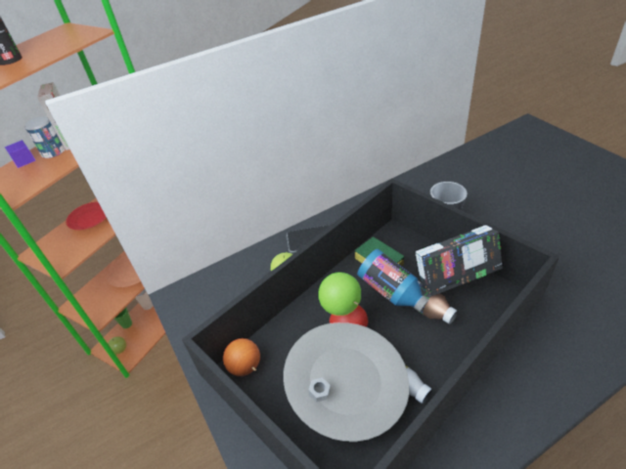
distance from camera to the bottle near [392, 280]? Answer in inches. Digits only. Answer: 35.0
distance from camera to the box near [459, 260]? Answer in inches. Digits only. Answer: 35.2
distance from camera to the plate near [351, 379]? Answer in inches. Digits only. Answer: 32.0
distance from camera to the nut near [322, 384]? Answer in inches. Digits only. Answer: 31.0
